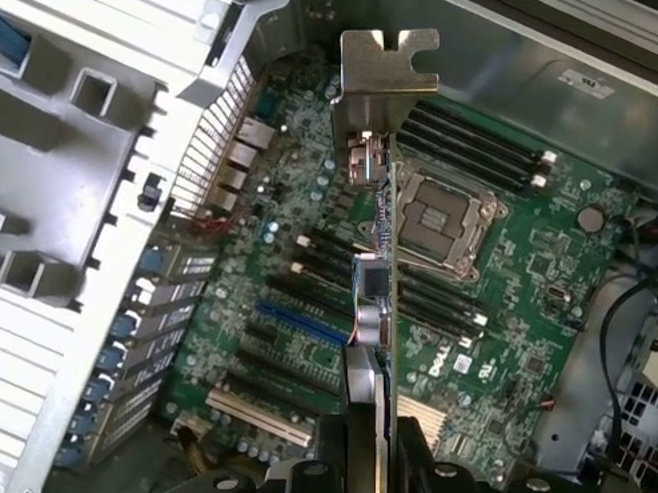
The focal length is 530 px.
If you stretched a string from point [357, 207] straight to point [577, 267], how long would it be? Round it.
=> 18 centimeters.
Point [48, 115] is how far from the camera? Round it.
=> 42 centimeters.
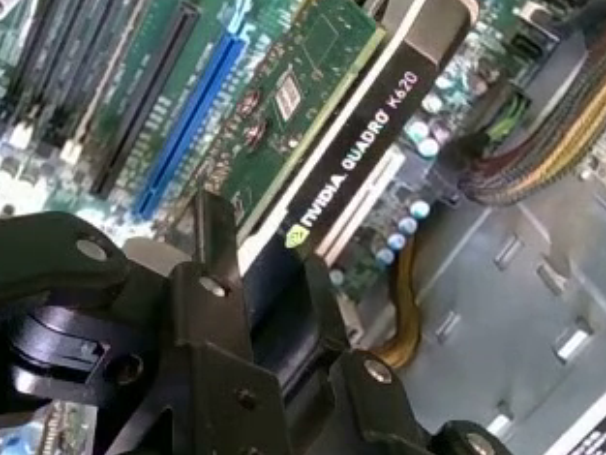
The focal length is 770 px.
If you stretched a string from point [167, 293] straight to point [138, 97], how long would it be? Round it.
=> 22 centimeters.
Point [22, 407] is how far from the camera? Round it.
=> 10 centimeters.
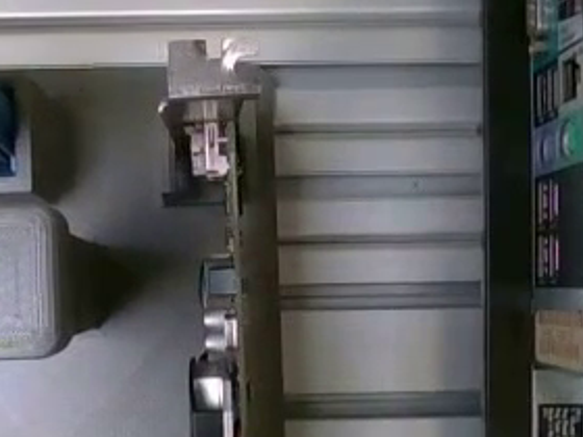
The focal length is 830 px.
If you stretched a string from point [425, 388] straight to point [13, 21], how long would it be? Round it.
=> 20 centimeters.
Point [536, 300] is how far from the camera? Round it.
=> 28 centimeters.
